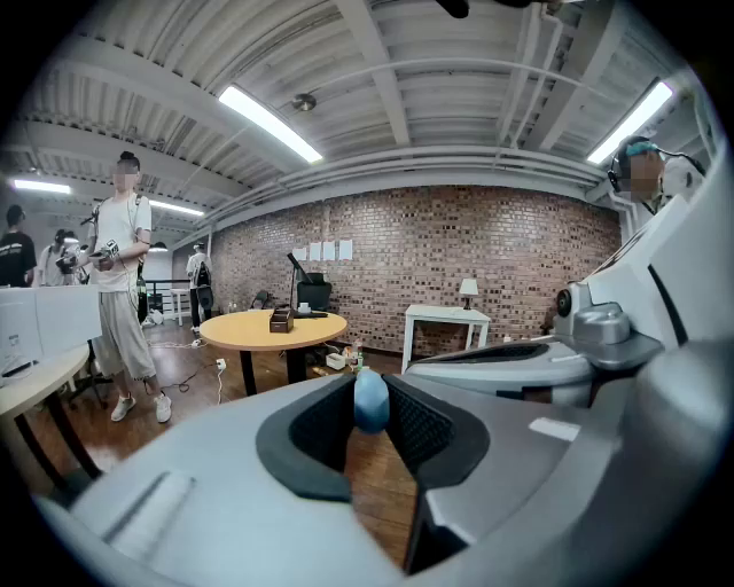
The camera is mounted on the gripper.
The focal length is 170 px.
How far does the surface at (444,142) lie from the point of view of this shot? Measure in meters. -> Around 1.784 meters
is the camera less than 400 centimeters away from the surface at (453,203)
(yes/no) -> Yes
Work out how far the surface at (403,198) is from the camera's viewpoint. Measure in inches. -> Around 88.4 inches
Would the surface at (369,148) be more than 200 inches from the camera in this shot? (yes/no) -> No
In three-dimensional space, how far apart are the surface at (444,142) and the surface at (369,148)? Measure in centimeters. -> Around 106.8 centimeters
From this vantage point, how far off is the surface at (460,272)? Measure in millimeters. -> Around 2042 millimeters
